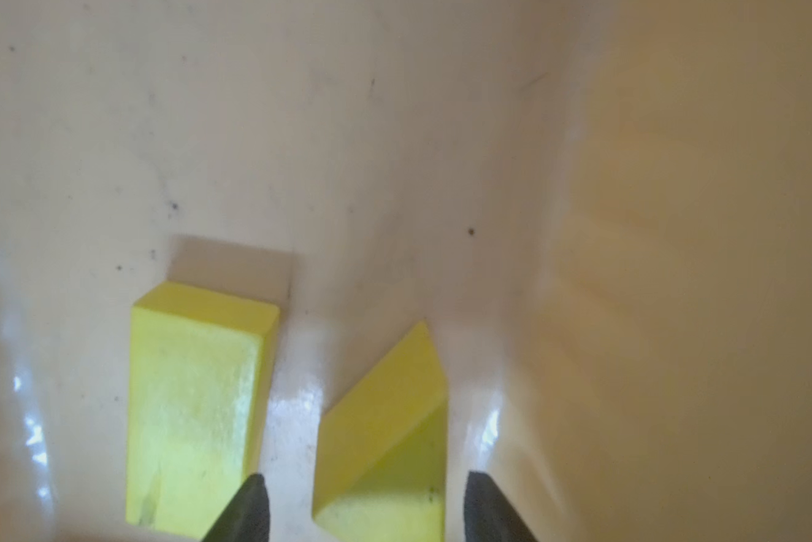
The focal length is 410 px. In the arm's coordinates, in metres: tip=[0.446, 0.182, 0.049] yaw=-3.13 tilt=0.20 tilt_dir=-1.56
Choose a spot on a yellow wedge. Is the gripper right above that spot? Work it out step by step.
Yellow wedge: at (388, 441)
Going straight down, the gripper lands at: (369, 490)
Error right in the image ≈ 0.003 m
Error up in the image ≈ 0.018 m
Image right, in the arm's axes = (cos(yaw), sin(yaw)) = (cos(-3.13), sin(-3.13)) = (-1.000, -0.012)
Image up, in the arm's axes = (-sin(yaw), cos(yaw)) = (0.012, -1.000)
Move = error right × image right + error up × image up = 0.003 × (-1.000, -0.012) + 0.018 × (0.012, -1.000) = (-0.003, -0.018) m
Goal = tip + move = (0.446, 0.182) + (-0.003, -0.018) = (0.443, 0.164) m
Distance to move = √((-0.003)² + (-0.018)²) = 0.018 m
Lined up (within 0.02 m)? 0.018 < 0.02, so yes
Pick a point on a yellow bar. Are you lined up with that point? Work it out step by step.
Yellow bar: at (189, 407)
Going straight down, the gripper lands at: (369, 490)
Error right in the image ≈ -0.042 m
Error up in the image ≈ 0.016 m
Image right, in the arm's axes = (cos(yaw), sin(yaw)) = (cos(-3.13), sin(-3.13)) = (-1.000, -0.012)
Image up, in the arm's axes = (-sin(yaw), cos(yaw)) = (0.012, -1.000)
Move = error right × image right + error up × image up = -0.042 × (-1.000, -0.012) + 0.016 × (0.012, -1.000) = (0.042, -0.015) m
Goal = tip + move = (0.446, 0.182) + (0.042, -0.015) = (0.488, 0.167) m
Distance to move = √(0.042² + (-0.015)²) = 0.045 m
Lined up (within 0.02 m)? 0.045 ≥ 0.02, so no
